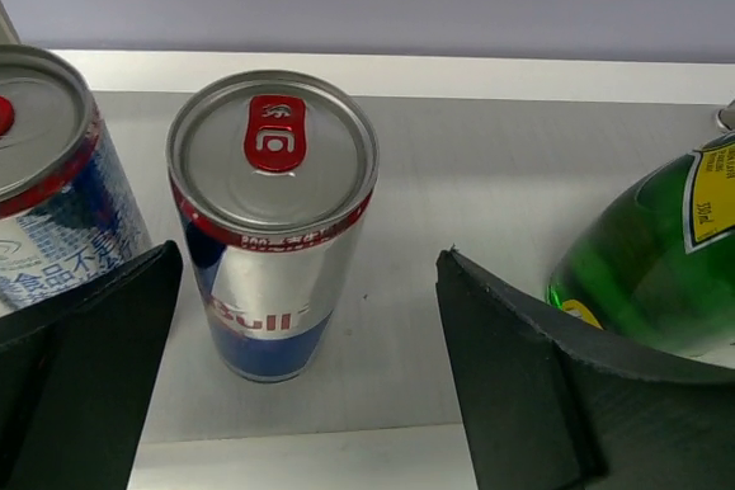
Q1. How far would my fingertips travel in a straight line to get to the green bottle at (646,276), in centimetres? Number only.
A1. 13.3

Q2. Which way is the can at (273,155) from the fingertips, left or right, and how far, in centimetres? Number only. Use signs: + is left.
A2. 0.7

